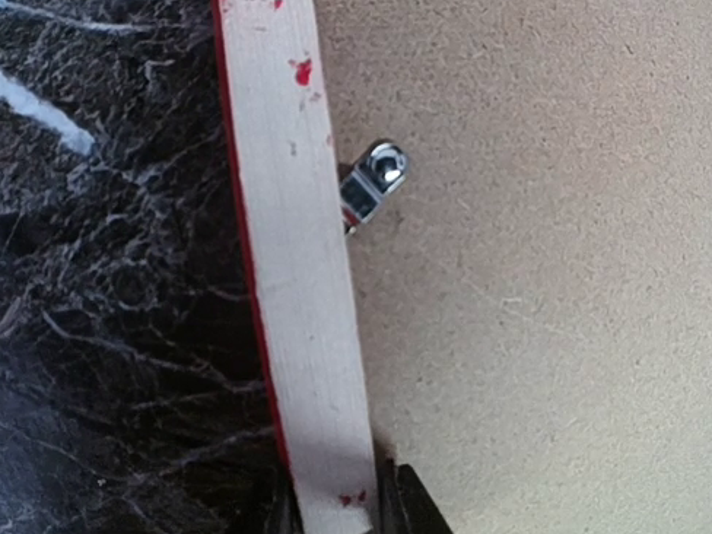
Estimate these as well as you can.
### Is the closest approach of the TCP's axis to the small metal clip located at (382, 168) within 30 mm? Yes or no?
no

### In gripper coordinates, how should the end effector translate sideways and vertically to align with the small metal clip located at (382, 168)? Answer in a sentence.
The alignment correction needed for the small metal clip located at (382, 168) in the tool frame is 0.8 cm right and 5.8 cm up.

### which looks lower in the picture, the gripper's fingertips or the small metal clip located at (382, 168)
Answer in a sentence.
In the picture, the gripper's fingertips appear lower than the small metal clip located at (382, 168).

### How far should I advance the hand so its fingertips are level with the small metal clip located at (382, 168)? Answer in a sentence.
The remaining forward travel before the fingers are even with the small metal clip located at (382, 168) is 2.8 cm.

